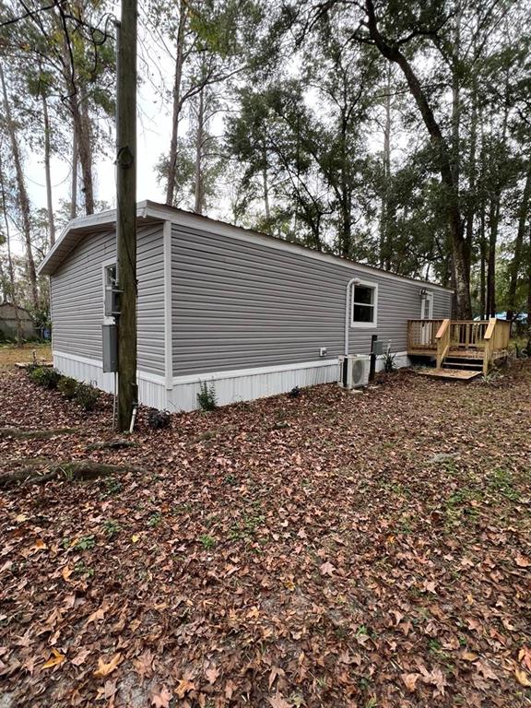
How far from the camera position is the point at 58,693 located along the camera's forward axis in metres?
1.48

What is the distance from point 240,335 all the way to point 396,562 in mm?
4600

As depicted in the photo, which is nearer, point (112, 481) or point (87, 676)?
point (87, 676)

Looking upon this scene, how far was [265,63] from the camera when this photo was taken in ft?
42.1

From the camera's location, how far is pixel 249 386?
655 centimetres

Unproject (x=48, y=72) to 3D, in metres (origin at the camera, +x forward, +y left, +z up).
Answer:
(11.13, 7.24, 9.39)

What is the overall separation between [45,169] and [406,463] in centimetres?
2170

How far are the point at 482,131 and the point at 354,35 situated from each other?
19.8 feet

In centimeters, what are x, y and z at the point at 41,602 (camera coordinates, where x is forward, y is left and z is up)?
(194, 130, -144)

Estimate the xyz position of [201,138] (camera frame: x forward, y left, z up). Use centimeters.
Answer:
(1516, 291, 977)

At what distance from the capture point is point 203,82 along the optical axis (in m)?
12.7

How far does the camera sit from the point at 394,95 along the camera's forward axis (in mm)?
14125

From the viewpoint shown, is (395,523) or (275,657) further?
(395,523)

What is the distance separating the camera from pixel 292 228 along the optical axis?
59.2ft

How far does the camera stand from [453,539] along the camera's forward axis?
2.53m

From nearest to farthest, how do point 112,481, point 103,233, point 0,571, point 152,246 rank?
point 0,571
point 112,481
point 152,246
point 103,233

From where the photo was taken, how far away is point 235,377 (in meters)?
6.26

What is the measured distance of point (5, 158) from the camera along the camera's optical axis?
51.5 feet

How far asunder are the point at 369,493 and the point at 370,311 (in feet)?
24.2

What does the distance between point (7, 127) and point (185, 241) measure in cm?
1660

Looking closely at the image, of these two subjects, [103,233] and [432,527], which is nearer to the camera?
[432,527]

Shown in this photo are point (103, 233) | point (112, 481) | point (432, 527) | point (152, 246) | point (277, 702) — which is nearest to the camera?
point (277, 702)

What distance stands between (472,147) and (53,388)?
13161 mm
